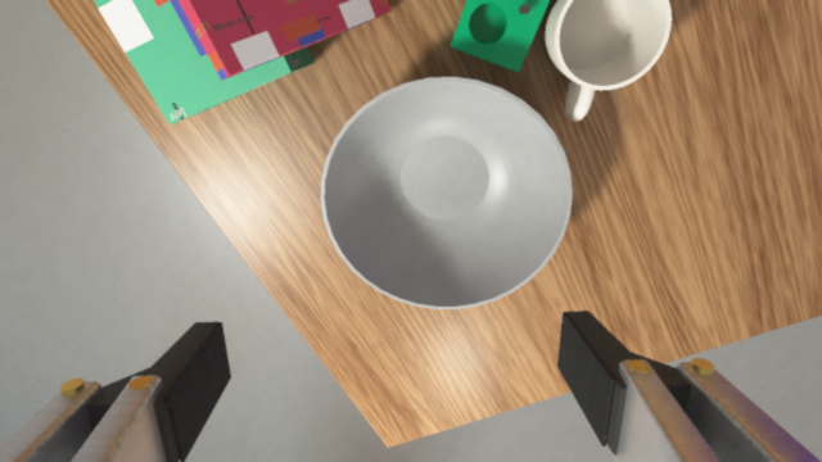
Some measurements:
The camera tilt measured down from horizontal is 64°.
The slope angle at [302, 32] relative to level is 44°.
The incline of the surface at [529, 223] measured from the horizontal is 56°.
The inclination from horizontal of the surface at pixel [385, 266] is 64°.
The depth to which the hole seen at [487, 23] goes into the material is 1.9 cm.
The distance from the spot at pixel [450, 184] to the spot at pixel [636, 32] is 18.6 cm.
